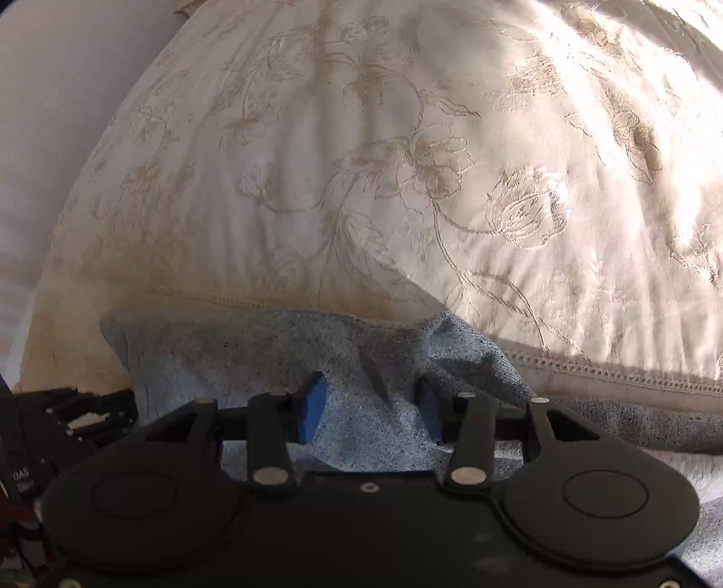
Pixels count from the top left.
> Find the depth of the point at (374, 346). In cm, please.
I'd estimate 14.4 cm.
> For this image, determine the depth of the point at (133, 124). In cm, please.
Roughly 33.5 cm.
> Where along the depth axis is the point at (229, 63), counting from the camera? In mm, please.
Close to 294 mm.
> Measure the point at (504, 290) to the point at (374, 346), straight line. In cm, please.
Roughly 7.1 cm in a straight line.
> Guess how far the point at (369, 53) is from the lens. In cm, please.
Its depth is about 22.7 cm.
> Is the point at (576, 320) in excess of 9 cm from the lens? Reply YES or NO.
YES.
